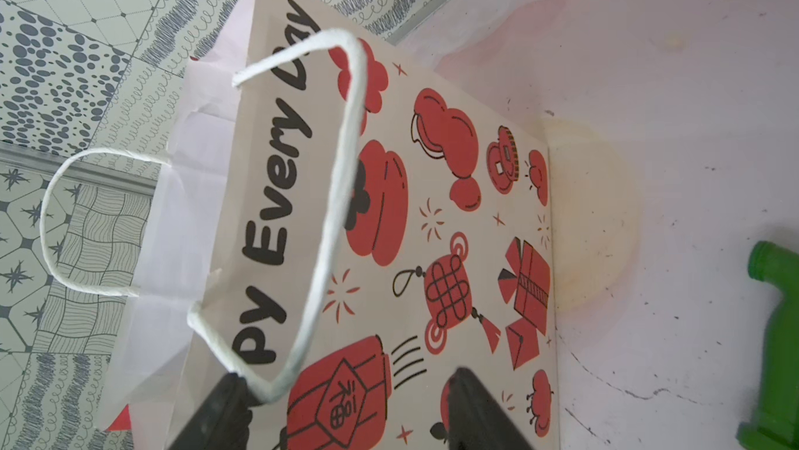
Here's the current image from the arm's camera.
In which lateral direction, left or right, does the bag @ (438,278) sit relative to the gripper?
right
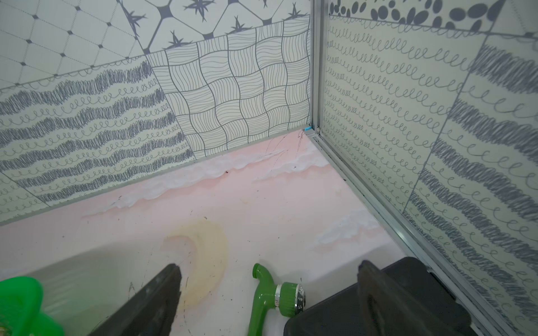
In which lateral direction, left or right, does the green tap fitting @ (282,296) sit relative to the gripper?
right
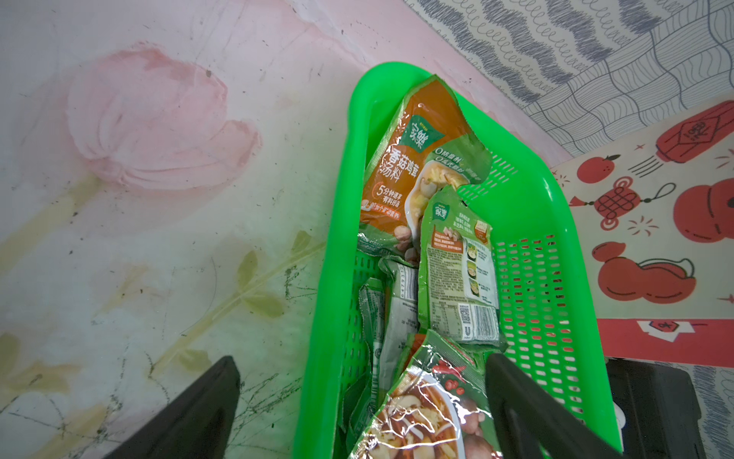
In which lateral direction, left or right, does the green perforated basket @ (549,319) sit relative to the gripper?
right
